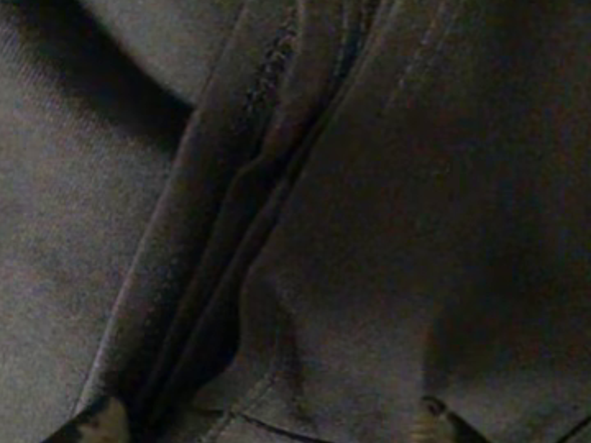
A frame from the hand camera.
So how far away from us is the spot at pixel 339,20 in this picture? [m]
0.072
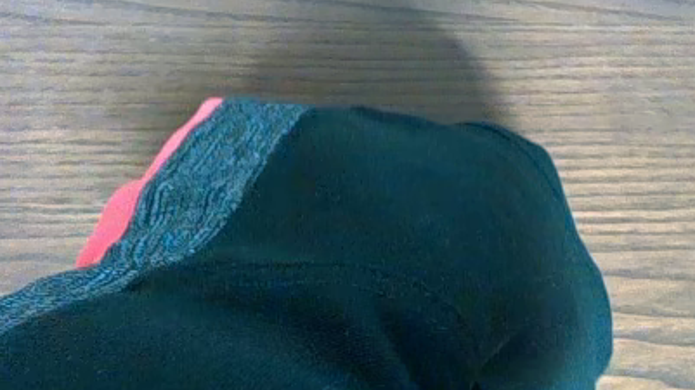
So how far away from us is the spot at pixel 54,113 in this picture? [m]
0.267
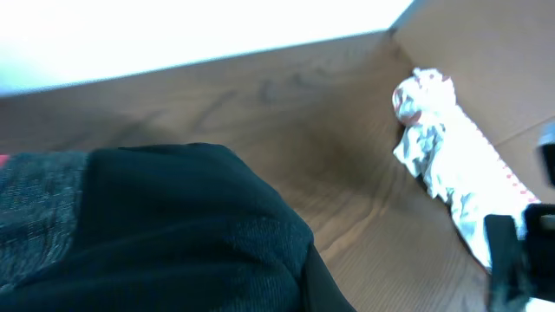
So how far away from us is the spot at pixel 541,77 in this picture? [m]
0.620
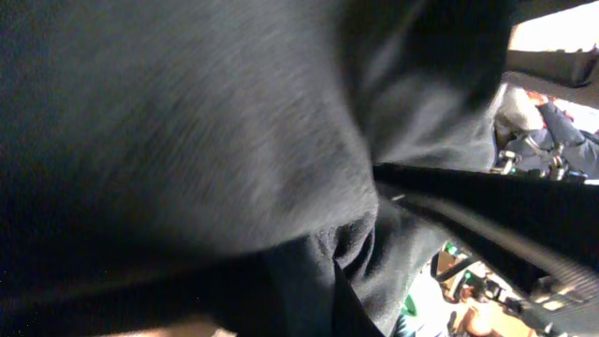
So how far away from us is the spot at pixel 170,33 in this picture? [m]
0.060
